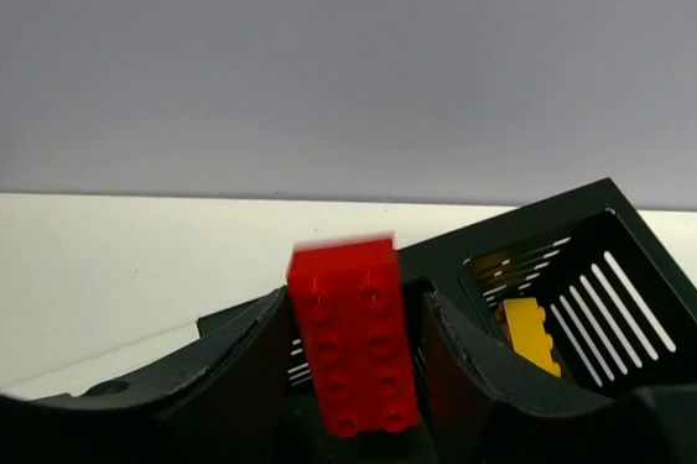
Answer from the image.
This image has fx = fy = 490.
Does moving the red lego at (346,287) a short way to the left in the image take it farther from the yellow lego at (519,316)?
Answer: Yes.
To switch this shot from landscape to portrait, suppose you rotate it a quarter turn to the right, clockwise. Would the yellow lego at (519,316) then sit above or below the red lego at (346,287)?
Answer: Below.
